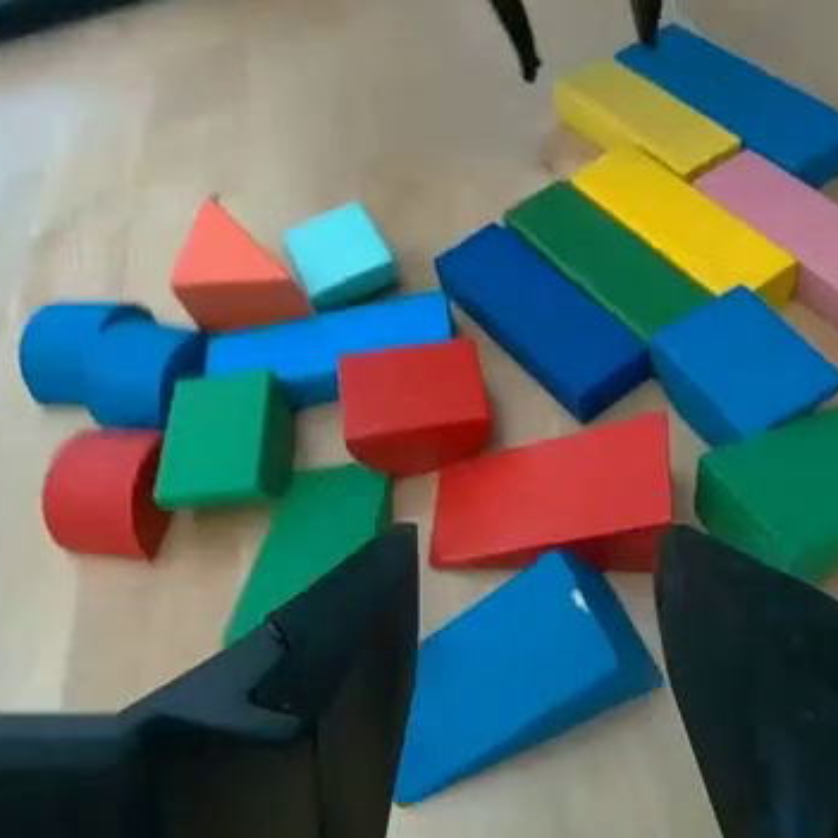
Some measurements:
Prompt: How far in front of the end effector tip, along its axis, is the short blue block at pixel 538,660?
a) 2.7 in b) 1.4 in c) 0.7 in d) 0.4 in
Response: b

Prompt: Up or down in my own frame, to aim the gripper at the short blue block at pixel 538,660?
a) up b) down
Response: b

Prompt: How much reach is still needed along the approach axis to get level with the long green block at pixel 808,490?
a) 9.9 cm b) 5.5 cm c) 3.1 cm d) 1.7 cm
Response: b

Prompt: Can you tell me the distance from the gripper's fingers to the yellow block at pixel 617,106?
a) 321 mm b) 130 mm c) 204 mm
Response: c

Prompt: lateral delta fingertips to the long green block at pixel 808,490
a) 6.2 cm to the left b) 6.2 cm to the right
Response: b

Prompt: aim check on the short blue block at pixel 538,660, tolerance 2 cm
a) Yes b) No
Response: b

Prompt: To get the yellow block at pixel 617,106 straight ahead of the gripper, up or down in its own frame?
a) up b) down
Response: a

